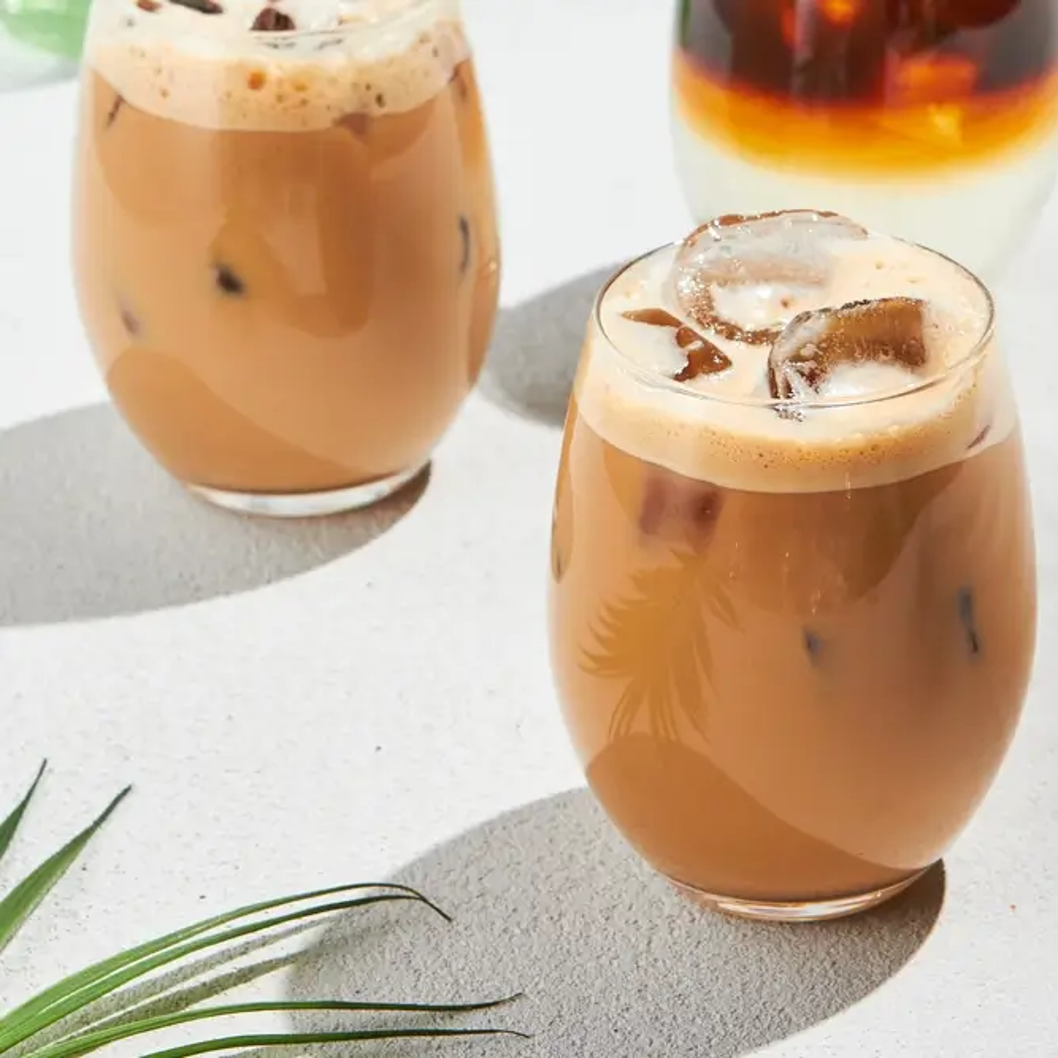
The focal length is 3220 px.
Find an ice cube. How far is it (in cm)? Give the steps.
Location: (757, 270)
Edges: (678, 305), (860, 226)
Size in pixels = √((860 − 678)² + (305 − 226)²) = 198 px
Actual size ≈ 3.7 cm
Depth = focal length × actual size ÷ size in pixels = 3220 × 3.7 ÷ 198 = 60.2 cm
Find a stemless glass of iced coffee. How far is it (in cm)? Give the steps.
Location: (793, 563)
Edges: (789, 916), (793, 211)
Size in pixels = √((793 − 789)² + (916 − 211)²) = 705 px
Actual size ≈ 12.6 cm
Depth = focal length × actual size ÷ size in pixels = 3220 × 12.6 ÷ 705 = 57.5 cm
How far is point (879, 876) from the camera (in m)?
0.607
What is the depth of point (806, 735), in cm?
57.7
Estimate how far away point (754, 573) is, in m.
0.563
